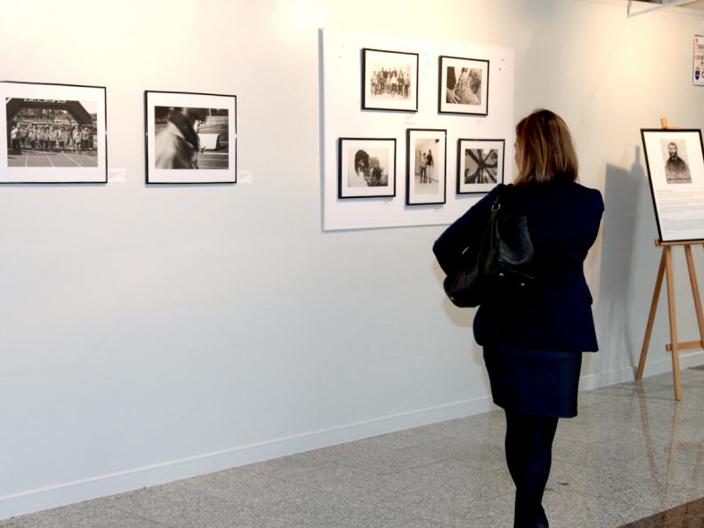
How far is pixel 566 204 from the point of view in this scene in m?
3.48

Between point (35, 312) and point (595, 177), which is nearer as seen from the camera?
point (35, 312)

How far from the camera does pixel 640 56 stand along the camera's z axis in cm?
719

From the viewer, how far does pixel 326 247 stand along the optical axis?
18.0ft

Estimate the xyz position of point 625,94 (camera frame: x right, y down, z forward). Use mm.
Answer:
(2127, -1318, 7097)

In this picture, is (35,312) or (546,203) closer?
(546,203)

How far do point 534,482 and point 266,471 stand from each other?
1.90 metres

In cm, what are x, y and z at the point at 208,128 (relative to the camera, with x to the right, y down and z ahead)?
(-77, -72, 491)

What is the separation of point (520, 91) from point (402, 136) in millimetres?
1142

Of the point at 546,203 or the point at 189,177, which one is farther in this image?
the point at 189,177

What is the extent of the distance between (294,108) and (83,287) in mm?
1584

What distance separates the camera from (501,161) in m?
6.31

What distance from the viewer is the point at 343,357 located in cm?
562

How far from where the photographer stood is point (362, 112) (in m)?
5.56

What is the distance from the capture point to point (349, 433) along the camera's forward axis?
5661mm

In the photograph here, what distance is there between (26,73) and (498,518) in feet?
10.1

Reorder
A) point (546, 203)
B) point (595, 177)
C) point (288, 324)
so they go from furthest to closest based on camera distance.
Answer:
point (595, 177) > point (288, 324) > point (546, 203)

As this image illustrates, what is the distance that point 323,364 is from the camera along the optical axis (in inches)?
218

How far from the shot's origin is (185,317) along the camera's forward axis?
493 centimetres

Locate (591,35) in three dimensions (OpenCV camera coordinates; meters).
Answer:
(1.78, -1.70, 6.79)

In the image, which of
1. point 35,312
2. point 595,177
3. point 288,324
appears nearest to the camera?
point 35,312

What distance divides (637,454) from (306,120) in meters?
2.75

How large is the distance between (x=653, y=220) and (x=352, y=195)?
3.08 m
